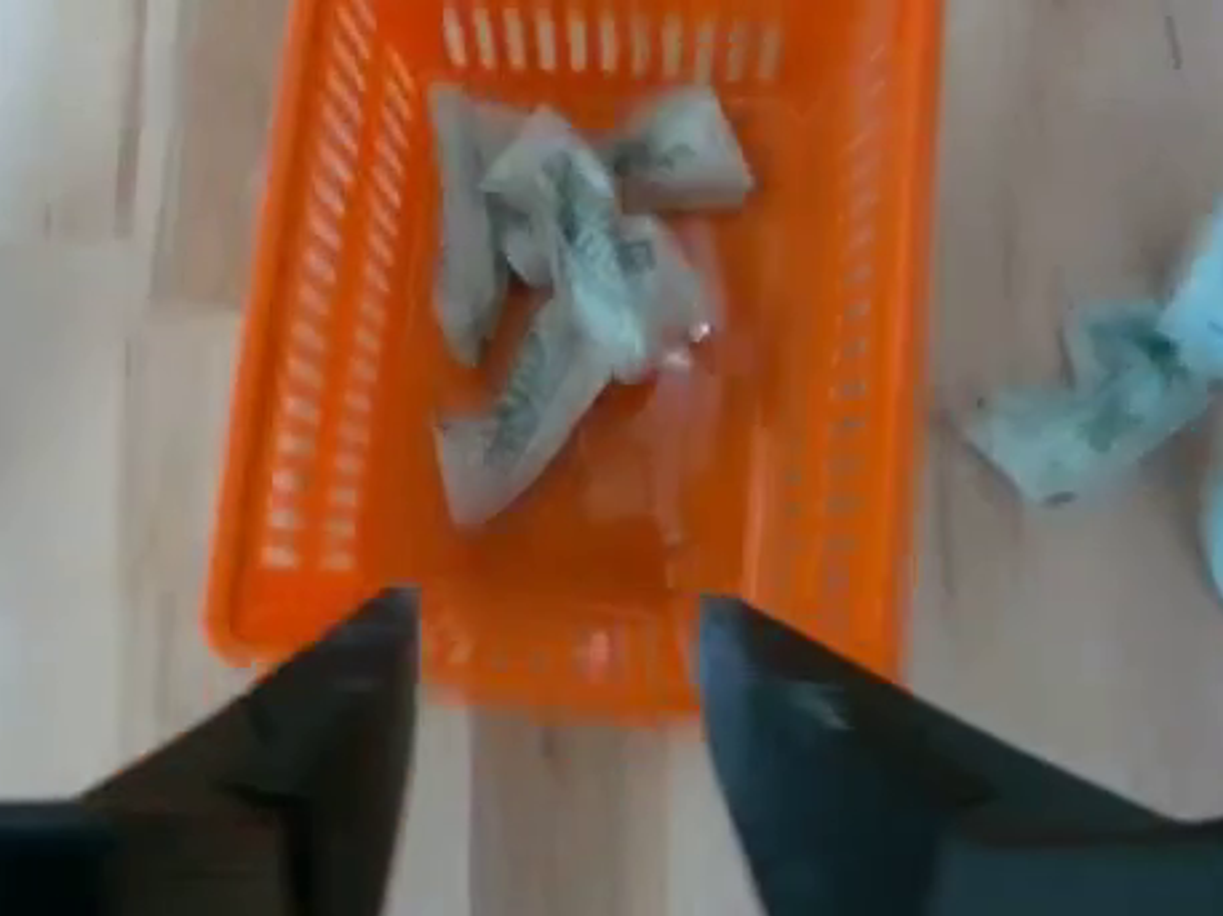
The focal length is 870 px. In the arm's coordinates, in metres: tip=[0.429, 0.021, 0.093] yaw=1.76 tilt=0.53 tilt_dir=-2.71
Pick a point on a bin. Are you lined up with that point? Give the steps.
Bin: pixel (572, 602)
Going straight down, the gripper lands at: (587, 638)
Offset right in the image ≈ -0.004 m
Offset up in the image ≈ 0.007 m
Image right, in the arm's axes = (cos(yaw), sin(yaw)) = (cos(1.76), sin(1.76)) = (-0.188, 0.982)
Image up, in the arm's axes = (-sin(yaw), cos(yaw)) = (-0.982, -0.188)
Move = offset right × image right + offset up × image up = -0.004 × (-0.188, 0.982) + 0.007 × (-0.982, -0.188) = (-0.006, -0.005) m
Target = tip + move = (0.429, 0.021) + (-0.006, -0.005) = (0.423, 0.016) m
Distance to move = √((-0.006)² + (-0.005)²) = 0.008 m
Lined up (within 0.02 m)? 0.008 < 0.02, so yes
